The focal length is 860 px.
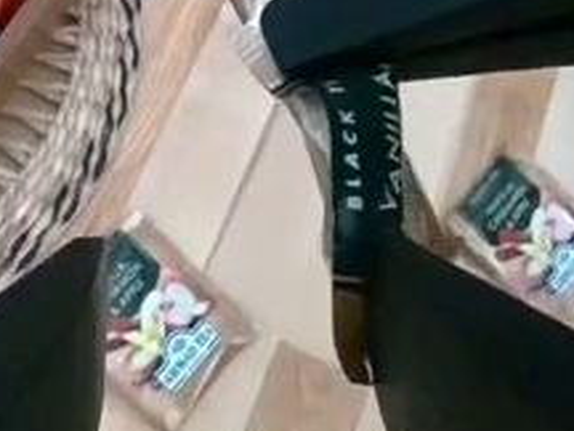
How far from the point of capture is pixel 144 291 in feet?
1.230

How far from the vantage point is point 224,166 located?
40.7 centimetres

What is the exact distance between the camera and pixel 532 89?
0.472 m

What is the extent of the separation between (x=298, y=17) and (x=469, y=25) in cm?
2.3

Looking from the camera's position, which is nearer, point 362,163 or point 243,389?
point 362,163

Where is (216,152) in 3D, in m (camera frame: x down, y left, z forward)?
(-0.030, 0.034, 0.407)

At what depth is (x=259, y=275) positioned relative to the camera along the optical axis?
40.0 centimetres

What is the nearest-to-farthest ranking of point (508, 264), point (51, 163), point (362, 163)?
point (362, 163) → point (51, 163) → point (508, 264)

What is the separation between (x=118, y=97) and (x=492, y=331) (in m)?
0.331

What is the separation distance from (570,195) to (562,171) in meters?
0.013

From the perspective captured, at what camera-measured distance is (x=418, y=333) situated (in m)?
0.091

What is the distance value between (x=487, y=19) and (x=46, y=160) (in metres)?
0.290

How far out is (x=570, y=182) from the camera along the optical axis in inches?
18.29

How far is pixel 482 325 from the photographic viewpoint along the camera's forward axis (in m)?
0.083

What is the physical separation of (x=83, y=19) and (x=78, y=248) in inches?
12.48

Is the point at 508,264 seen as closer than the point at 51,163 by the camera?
No

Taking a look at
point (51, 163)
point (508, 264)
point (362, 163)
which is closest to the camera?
point (362, 163)

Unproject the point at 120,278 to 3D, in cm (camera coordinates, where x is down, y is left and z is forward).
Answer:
(2.7, 7.3, 37.3)

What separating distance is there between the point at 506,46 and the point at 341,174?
0.033 meters

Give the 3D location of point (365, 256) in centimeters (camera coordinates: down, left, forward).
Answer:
(0.5, -0.9, 11.3)

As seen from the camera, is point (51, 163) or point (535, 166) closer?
point (51, 163)

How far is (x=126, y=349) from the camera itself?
0.366 m

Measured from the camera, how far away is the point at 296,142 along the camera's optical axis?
1.383 feet
